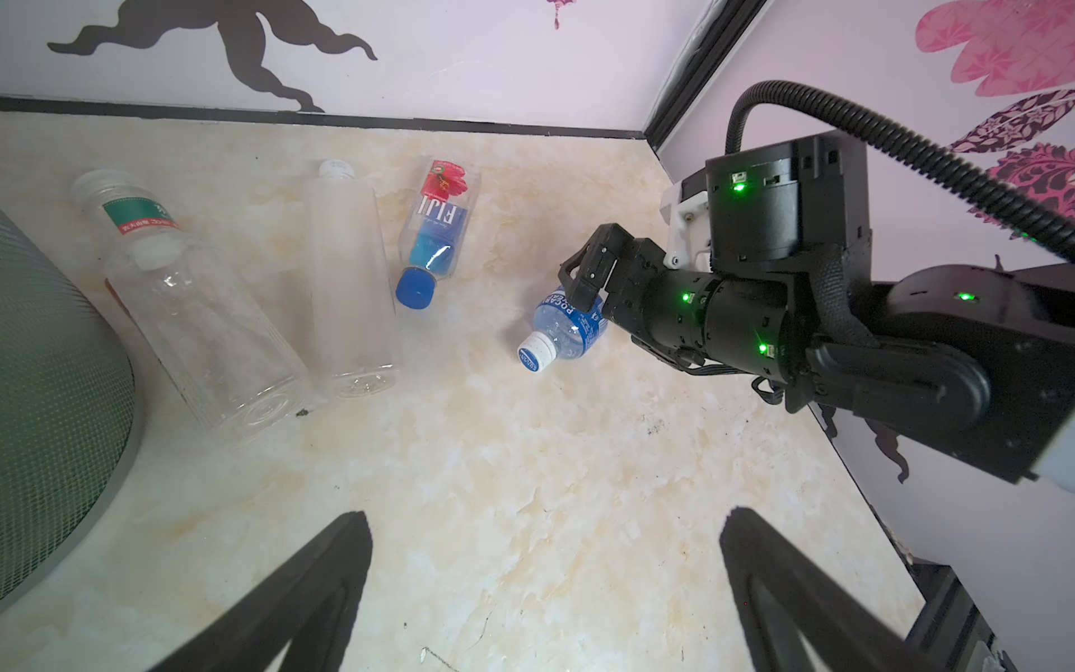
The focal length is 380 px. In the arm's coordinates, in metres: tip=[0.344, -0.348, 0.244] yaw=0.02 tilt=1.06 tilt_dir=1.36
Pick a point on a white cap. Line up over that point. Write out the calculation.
White cap: at (539, 348)
Spot straight below the gripper: (424, 558)
Offset right in the image ≈ 0.072 m
Offset up in the image ≈ 0.152 m
Image right, in the arm's axes = (cos(yaw), sin(yaw)) = (cos(0.02), sin(0.02)) = (1.000, 0.020)
Image up, in the arm's axes = (-sin(yaw), cos(yaw)) = (-0.020, 1.000)
Move = offset right × image right + offset up × image up = 0.072 × (1.000, 0.020) + 0.152 × (-0.020, 1.000) = (0.069, 0.153) m
Target = tip + move = (0.344, -0.348) + (0.069, 0.153) = (0.413, -0.195) m
Length of the move = √(0.069² + 0.153²) = 0.168 m
Already lined up (within 0.02 m)? 0.168 ≥ 0.02, so no
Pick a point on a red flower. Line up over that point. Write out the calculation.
Red flower: at (445, 183)
Spot straight below the gripper: (424, 558)
Offset right in the image ≈ -0.031 m (measured parallel to the ground, though from here the point appears right of the landing spot)
Offset up in the image ≈ 0.296 m
Image right, in the arm's axes = (cos(yaw), sin(yaw)) = (cos(0.02), sin(0.02)) = (1.000, 0.020)
Image up, in the arm's axes = (-sin(yaw), cos(yaw)) = (-0.020, 1.000)
Move = offset right × image right + offset up × image up = -0.031 × (1.000, 0.020) + 0.296 × (-0.020, 1.000) = (-0.037, 0.295) m
Target = tip + move = (0.344, -0.348) + (-0.037, 0.295) = (0.307, -0.053) m
Length of the move = √((-0.037)² + 0.295²) = 0.297 m
Already lined up (within 0.02 m)? 0.297 ≥ 0.02, so no
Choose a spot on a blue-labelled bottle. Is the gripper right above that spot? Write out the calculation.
Blue-labelled bottle: at (431, 239)
Spot straight below the gripper: (424, 558)
Offset right in the image ≈ -0.035 m
Offset up in the image ≈ 0.232 m
Image right, in the arm's axes = (cos(yaw), sin(yaw)) = (cos(0.02), sin(0.02)) = (1.000, 0.020)
Image up, in the arm's axes = (-sin(yaw), cos(yaw)) = (-0.020, 1.000)
Move = offset right × image right + offset up × image up = -0.035 × (1.000, 0.020) + 0.232 × (-0.020, 1.000) = (-0.040, 0.231) m
Target = tip + move = (0.344, -0.348) + (-0.040, 0.231) = (0.304, -0.117) m
Length of the move = √((-0.040)² + 0.231²) = 0.234 m
Lined up (within 0.02 m)? 0.234 ≥ 0.02, so no
